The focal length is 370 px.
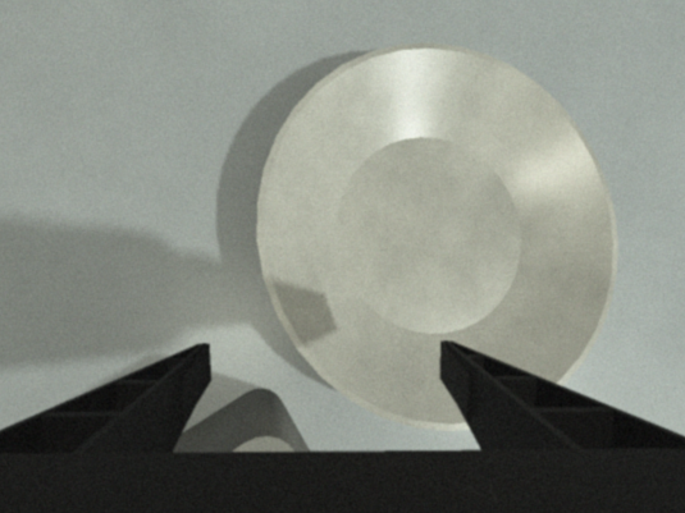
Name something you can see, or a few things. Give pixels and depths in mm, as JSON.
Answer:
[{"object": "plate", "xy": [434, 228], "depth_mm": 195}]

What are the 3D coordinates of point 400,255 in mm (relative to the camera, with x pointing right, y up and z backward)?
(28, 1, -189)

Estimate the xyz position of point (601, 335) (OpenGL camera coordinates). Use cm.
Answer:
(14.5, -4.5, -21.9)

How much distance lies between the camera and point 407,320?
187 mm

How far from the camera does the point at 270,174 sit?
156 mm

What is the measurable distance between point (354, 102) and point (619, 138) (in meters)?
0.173

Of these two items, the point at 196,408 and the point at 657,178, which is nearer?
the point at 196,408

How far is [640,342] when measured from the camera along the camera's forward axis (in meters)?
0.225

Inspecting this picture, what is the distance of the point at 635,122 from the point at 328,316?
0.755 ft

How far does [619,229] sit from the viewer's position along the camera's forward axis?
228 mm

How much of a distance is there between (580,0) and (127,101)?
275 mm

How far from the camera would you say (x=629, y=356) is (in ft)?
0.728

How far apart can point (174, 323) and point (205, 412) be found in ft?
0.139

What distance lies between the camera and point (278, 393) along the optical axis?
17.2cm

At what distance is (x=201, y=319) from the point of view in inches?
6.55

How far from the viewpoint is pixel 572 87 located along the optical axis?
0.754 ft
